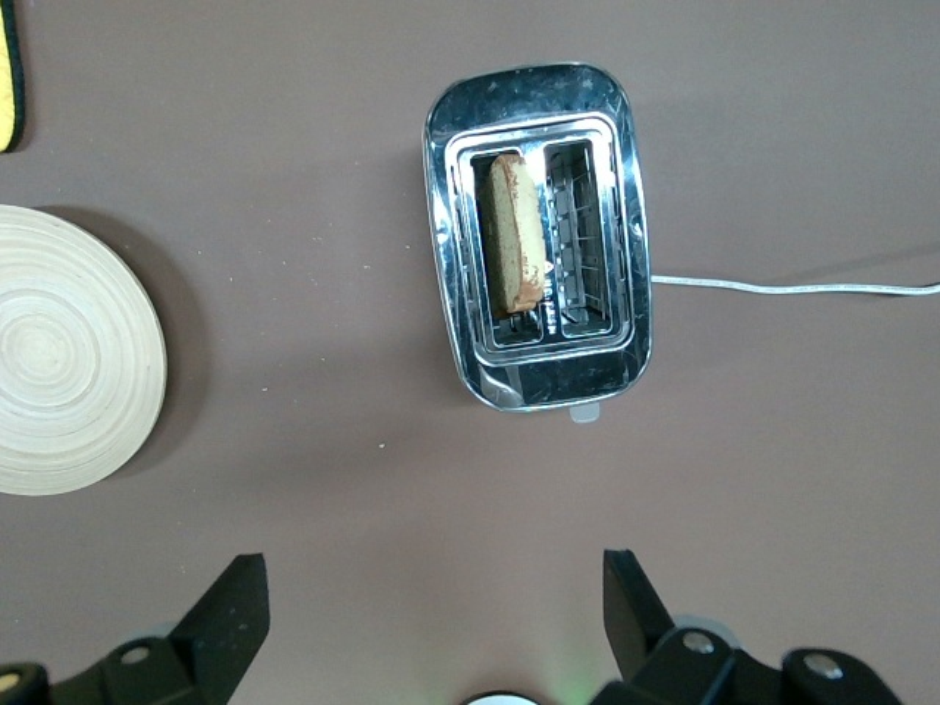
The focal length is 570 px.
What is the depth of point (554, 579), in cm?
65.8
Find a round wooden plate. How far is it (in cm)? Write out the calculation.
Pixel: (82, 353)
Edges: (82, 231), (82, 486)
Apparent size = 486 − 231 = 255 px
Physical size ≈ 27.8 cm
Depth = focal length × physical size / apparent size = 570 × 27.8 / 255 = 62.1 cm
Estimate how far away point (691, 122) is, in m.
0.563
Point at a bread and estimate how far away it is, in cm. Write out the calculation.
Pixel: (514, 241)
Edges: (503, 154), (521, 310)
Apparent size = √((521 − 503)² + (310 − 154)²) = 157 px
Physical size ≈ 10.7 cm
Depth = focal length × physical size / apparent size = 570 × 10.7 / 157 = 38.8 cm
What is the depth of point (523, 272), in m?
0.376
